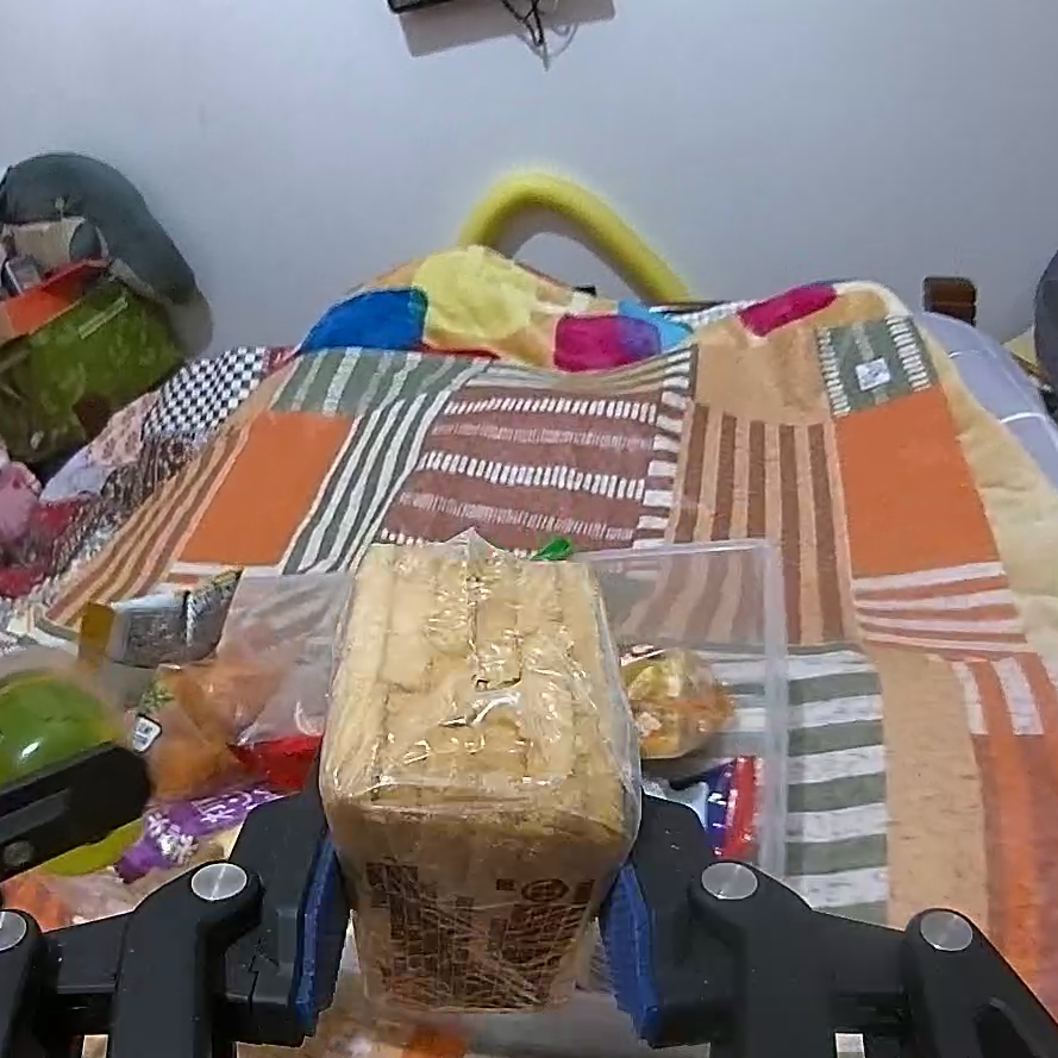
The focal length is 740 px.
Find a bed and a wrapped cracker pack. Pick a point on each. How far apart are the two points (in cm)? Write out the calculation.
Bed: at (903, 480), depth ≈ 43.6 cm
Wrapped cracker pack: at (475, 718), depth ≈ 8.6 cm
Difference in the image plane ≈ 30.9 cm
Depth difference = 43.6 − 8.6 = 35.0 cm
Total distance = √(difference in the image plane² + depth difference²) = √(30.9² + 35.0²) = 46.7 cm
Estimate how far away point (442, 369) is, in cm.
68.4
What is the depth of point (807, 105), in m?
1.07
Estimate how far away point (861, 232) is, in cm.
120.8
